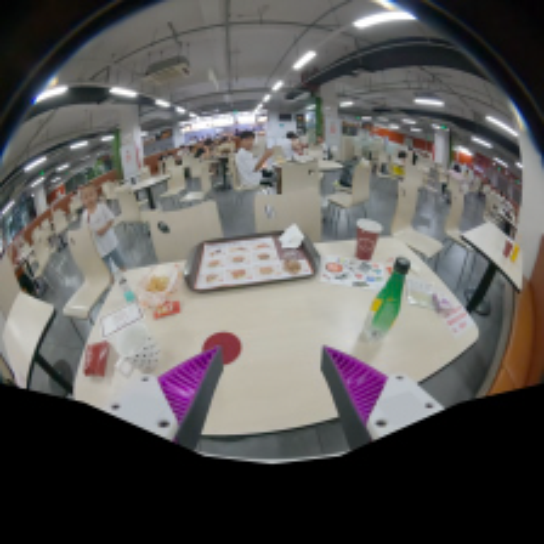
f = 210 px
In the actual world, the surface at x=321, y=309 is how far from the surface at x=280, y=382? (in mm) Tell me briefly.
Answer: Straight line: 221mm.
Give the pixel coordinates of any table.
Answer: x=268, y=329
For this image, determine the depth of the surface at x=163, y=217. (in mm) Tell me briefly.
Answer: About 859mm from the camera.
